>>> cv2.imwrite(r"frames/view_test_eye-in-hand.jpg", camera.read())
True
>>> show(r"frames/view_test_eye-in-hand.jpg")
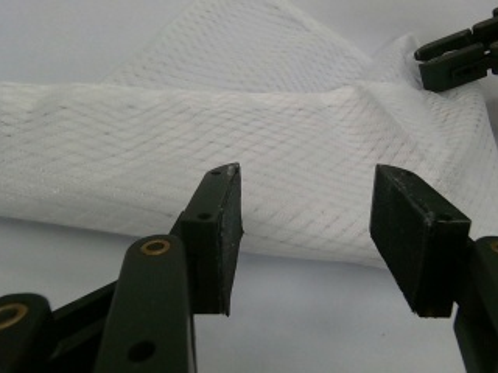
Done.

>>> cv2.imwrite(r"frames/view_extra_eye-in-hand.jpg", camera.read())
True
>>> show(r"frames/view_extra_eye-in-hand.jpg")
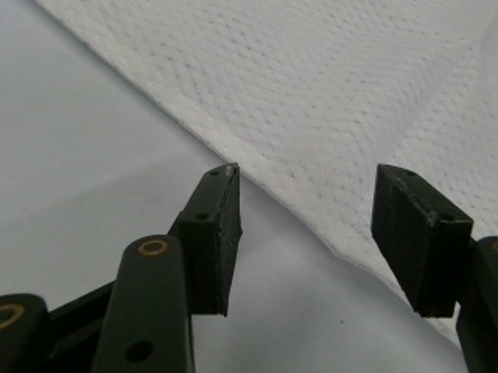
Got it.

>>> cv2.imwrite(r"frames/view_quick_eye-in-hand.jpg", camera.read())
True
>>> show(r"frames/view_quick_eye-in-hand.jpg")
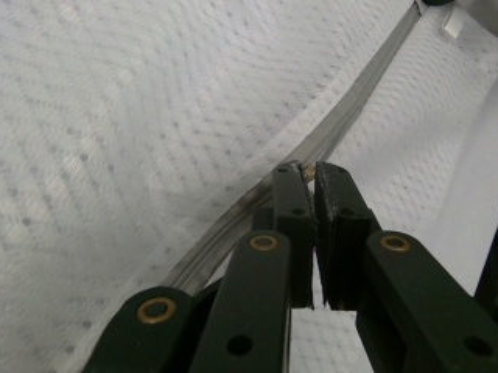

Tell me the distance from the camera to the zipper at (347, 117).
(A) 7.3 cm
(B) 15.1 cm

B

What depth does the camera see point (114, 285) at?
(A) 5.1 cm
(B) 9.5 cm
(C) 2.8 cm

B

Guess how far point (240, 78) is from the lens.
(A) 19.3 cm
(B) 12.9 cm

B

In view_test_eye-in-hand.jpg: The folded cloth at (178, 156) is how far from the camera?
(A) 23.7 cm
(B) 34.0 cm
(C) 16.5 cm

C

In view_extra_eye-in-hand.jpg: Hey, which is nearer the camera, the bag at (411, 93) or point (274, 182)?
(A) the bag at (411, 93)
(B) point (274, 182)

B

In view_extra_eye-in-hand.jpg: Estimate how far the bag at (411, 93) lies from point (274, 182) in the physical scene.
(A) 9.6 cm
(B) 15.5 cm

A

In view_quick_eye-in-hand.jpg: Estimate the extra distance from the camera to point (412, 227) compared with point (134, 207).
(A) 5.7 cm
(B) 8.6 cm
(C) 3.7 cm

A

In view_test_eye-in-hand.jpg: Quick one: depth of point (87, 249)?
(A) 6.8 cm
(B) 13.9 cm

B

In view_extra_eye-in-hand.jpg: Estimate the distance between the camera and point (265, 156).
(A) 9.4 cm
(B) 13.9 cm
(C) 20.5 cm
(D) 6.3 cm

B

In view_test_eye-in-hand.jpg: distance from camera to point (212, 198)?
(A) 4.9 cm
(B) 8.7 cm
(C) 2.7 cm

B

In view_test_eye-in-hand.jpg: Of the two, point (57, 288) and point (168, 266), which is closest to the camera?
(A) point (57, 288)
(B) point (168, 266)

B

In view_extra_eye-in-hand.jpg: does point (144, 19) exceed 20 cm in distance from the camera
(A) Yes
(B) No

B

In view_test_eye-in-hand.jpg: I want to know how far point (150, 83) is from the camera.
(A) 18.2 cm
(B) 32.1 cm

A

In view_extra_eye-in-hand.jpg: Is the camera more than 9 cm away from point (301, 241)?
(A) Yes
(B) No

A

